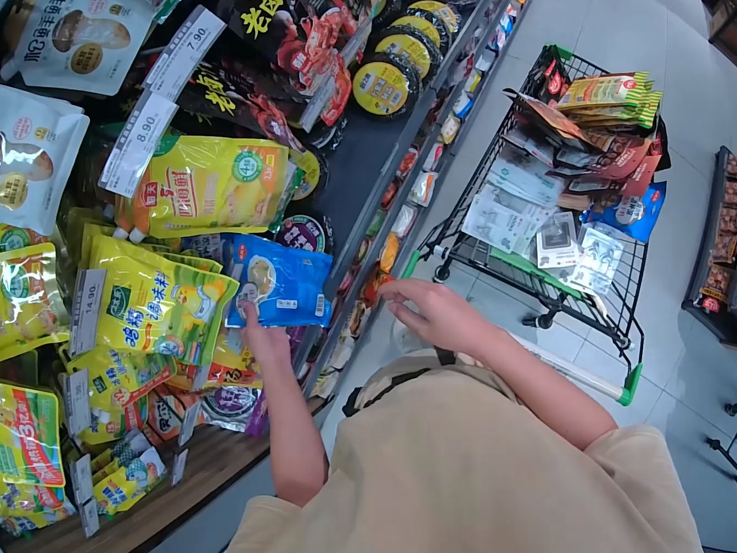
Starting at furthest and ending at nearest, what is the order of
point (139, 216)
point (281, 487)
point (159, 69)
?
1. point (281, 487)
2. point (139, 216)
3. point (159, 69)

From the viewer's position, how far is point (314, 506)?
0.982 feet

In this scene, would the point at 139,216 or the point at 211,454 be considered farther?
the point at 211,454

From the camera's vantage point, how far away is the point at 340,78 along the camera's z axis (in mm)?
725

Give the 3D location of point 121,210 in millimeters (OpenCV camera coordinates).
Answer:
(-319, -92, 344)

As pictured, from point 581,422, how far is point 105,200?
0.728 meters

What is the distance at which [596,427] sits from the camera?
12.59 inches

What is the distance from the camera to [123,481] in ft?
1.394

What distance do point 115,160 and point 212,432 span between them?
0.936 meters

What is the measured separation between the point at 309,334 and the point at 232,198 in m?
0.596

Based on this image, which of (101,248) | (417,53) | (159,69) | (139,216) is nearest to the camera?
(159,69)

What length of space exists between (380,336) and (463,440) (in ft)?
4.246

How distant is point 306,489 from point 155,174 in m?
0.489

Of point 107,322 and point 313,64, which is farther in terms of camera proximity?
point 313,64

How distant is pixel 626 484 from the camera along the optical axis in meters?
0.195

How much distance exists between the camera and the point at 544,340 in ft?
4.568

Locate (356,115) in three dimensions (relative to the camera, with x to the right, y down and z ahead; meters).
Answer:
(-0.038, -0.495, 0.955)

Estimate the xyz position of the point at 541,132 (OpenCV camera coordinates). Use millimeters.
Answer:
(439, -378, 725)

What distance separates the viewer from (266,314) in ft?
1.987

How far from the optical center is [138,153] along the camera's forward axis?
0.819ft

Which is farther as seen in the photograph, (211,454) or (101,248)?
(211,454)

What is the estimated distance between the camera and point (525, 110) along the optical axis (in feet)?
2.279

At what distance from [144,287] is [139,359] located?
15.0 cm
